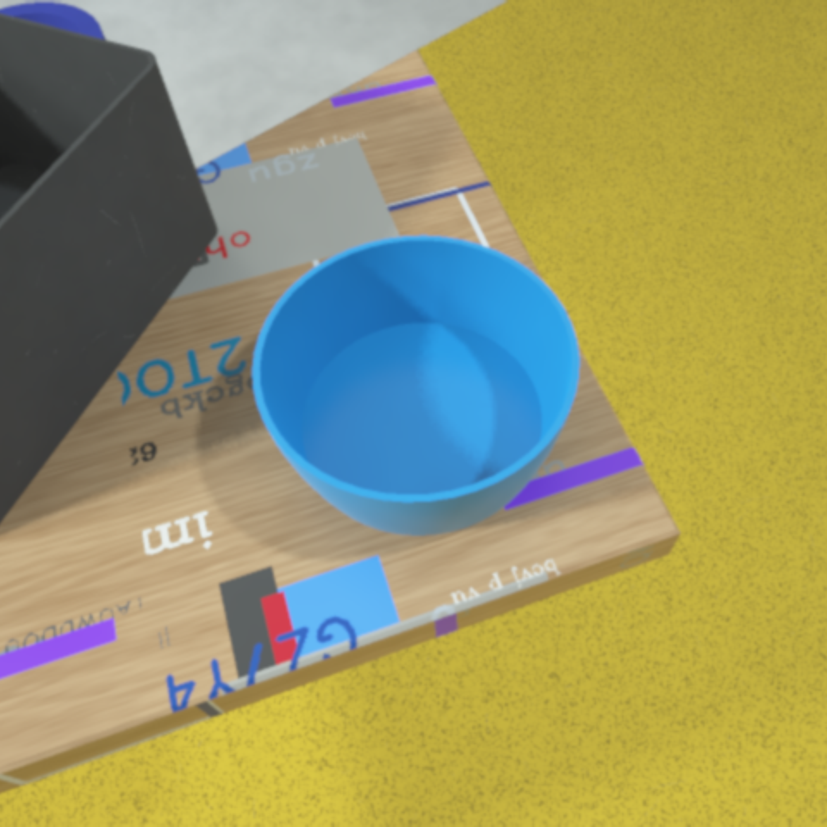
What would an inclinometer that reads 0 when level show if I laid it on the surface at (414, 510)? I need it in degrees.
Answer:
roughly 84°
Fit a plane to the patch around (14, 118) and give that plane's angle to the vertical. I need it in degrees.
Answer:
roughly 0°
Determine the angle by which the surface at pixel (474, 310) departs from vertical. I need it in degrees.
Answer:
roughly 13°
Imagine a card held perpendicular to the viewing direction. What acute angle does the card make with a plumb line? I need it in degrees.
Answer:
roughly 58°
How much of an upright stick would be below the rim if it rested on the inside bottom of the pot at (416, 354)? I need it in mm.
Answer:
roughly 51 mm
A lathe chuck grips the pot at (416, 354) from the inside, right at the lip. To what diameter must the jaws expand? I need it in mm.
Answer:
roughly 134 mm
